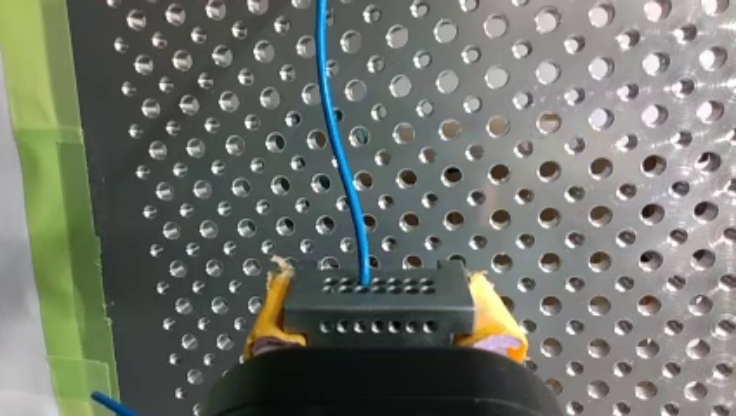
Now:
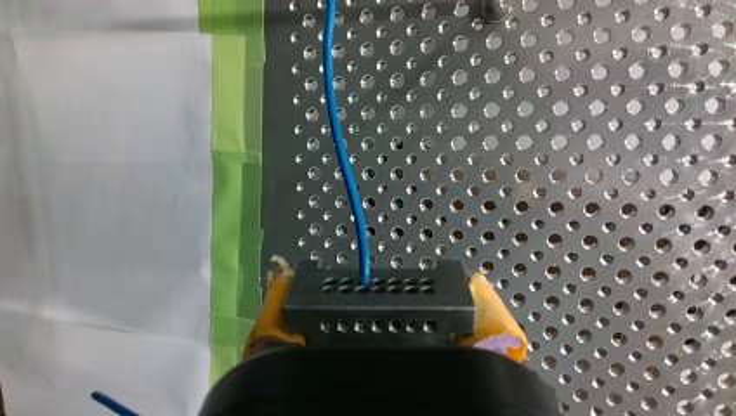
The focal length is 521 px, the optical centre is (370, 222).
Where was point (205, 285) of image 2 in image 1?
[35, 319]
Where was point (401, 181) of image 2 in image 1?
[282, 151]
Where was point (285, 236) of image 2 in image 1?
[133, 243]
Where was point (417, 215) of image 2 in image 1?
[309, 199]
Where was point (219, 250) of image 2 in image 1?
[45, 271]
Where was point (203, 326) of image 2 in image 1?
[42, 375]
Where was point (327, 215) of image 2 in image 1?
[185, 210]
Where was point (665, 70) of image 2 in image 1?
out of view
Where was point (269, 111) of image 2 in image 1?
[83, 65]
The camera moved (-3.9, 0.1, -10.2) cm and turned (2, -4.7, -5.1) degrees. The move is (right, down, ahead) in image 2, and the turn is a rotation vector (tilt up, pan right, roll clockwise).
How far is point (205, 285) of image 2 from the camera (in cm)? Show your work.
Match in image 1: (35, 319)
Lens distortion: small
With the camera's turn undone = (35, 319) rotated by (-2, 4.7, 5.1) degrees = (83, 306)
Disparity in x = 83 - 205 = -122 px
Pixels from centre = 83 - 370 = -287 px
Depth = (focal length × move right - pixels from centre × move ahead) / disparity = (521 × (-3.9) - (-287) × (-10.2)) / (-122) = (-2031.9 - 2927.4) / (-122) = -4959.3 / (-122) = 40.6 cm
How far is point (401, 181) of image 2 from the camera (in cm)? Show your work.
Match in image 1: (282, 151)
Lens distortion: small
With the camera's turn undone = (282, 151) rotated by (-2, 4.7, 5.1) degrees = (331, 165)
Disparity in x = 331 - 401 = -70 px
Pixels from centre = 331 - 370 = -39 px
Depth = (focal length × move right - pixels from centre × move ahead) / disparity = (521 × (-3.9) - (-39) × (-10.2)) / (-70) = (-2031.9 - 397.8) / (-70) = -2429.7 / (-70) = 34.7 cm
